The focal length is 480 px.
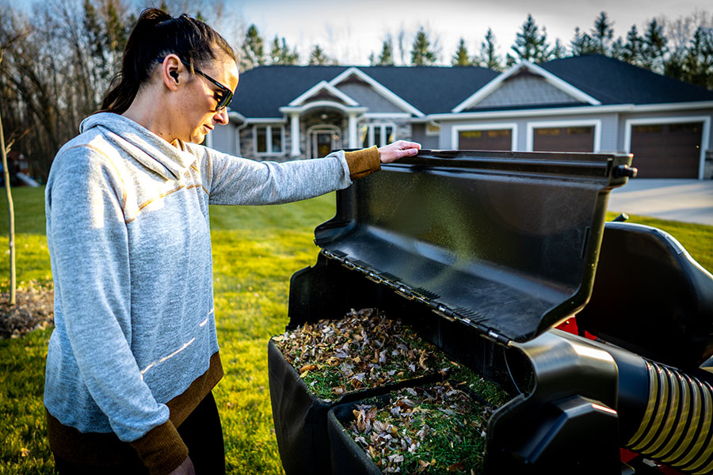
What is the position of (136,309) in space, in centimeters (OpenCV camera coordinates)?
(-62, 20, 136)

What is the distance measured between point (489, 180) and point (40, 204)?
1576cm

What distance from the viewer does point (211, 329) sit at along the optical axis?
180cm

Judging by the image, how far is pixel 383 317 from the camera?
238 centimetres

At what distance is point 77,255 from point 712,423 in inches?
81.1

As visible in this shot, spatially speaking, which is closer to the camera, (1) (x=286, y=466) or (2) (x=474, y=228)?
(2) (x=474, y=228)

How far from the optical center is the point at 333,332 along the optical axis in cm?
228

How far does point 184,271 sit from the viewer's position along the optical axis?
1.49 m

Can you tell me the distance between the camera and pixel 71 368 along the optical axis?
4.55 feet

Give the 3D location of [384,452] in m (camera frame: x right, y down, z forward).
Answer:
(0.09, 0.70, 1.56)

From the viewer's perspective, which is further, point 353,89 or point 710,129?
point 353,89

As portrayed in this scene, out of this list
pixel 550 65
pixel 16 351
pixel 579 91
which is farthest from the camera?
pixel 550 65

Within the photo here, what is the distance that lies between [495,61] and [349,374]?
54.5 metres

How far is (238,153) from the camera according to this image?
74.8ft

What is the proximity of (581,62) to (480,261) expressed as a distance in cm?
2577

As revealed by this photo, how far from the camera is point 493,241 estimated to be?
1515 millimetres

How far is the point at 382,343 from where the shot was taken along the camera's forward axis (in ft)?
7.18

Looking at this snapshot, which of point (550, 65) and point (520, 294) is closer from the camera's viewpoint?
point (520, 294)

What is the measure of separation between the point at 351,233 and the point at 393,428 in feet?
3.29

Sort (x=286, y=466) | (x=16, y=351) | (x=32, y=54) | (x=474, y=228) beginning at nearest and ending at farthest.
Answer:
(x=474, y=228)
(x=286, y=466)
(x=16, y=351)
(x=32, y=54)

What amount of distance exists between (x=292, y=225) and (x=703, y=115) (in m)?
18.1

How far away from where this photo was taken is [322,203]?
43.4ft

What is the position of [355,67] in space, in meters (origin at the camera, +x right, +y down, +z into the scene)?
(-0.06, -8.43, 23.72)
